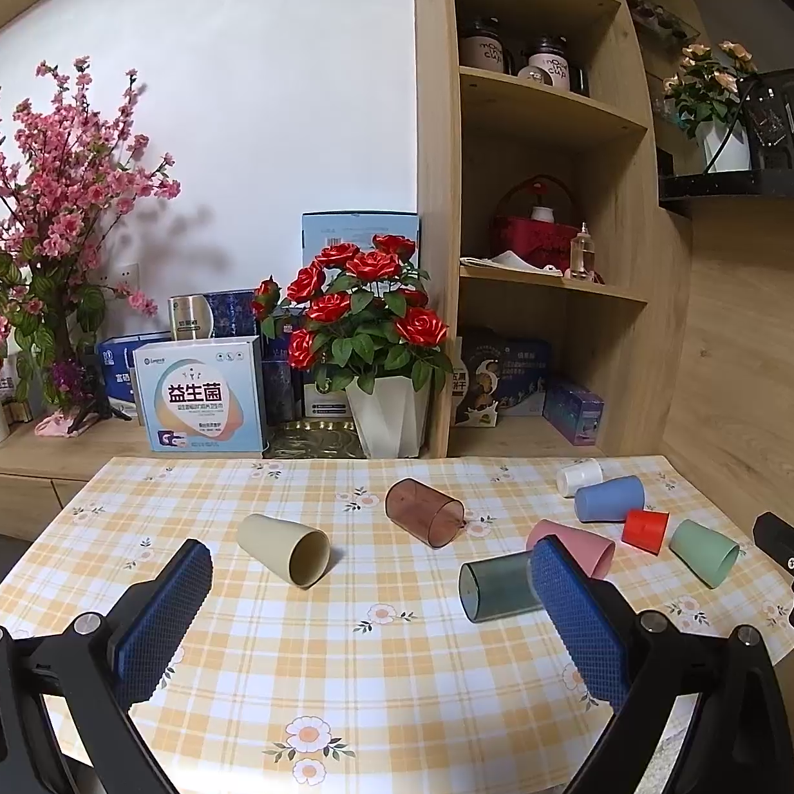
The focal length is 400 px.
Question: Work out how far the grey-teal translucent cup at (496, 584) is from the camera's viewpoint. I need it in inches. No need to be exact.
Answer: Approximately 15 in

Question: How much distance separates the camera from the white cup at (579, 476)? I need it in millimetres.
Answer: Approximately 592 mm

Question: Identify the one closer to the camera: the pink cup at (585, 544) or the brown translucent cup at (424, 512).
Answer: The pink cup

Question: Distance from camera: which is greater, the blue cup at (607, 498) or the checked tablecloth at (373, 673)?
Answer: The blue cup

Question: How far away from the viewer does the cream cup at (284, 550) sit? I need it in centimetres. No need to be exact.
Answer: Approximately 41 cm

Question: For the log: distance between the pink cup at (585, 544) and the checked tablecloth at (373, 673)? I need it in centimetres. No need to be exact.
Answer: Approximately 28 cm

